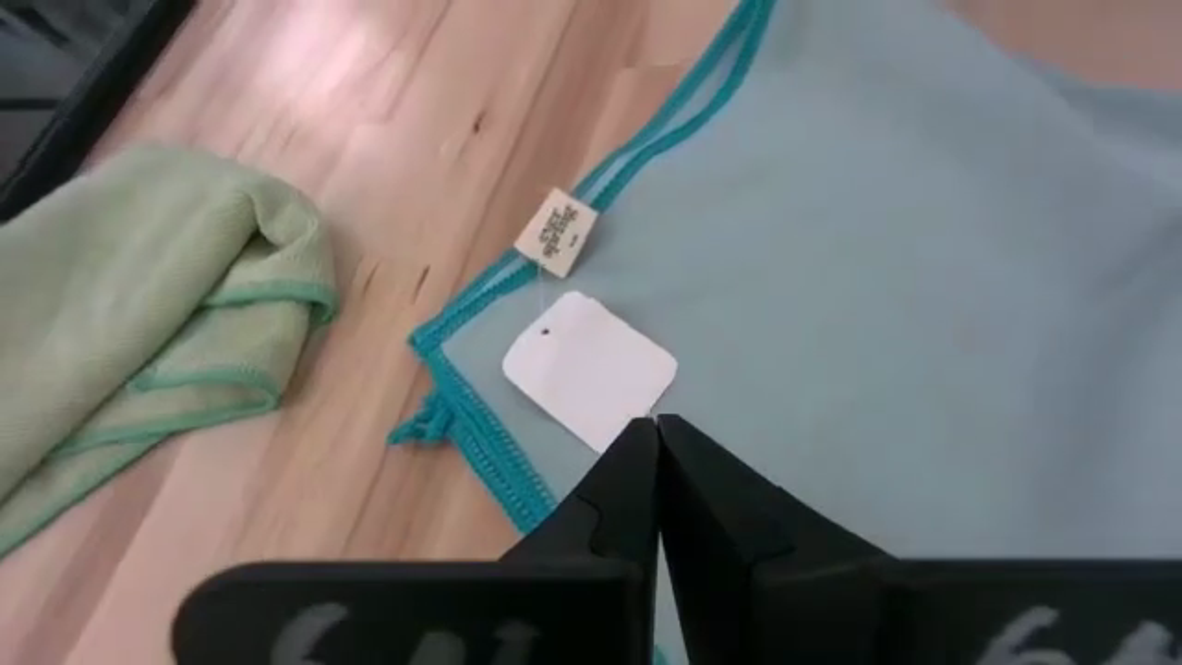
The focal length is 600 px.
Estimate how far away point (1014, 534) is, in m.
0.132
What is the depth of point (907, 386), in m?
0.152
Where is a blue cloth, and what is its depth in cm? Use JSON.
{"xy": [889, 255], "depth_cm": 16.8}
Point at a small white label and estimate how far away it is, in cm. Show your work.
Pixel: (584, 366)
Edge pixels: (552, 414), (624, 323)
Span in pixels = sqrt((624 - 552)^2 + (414 - 323)^2) = 116 px
Real span ≈ 3.6 cm
Distance from the camera = focal length * real span / span in pixels = 600 * 3.6 / 116 = 18.6 cm
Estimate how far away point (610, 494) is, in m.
0.073
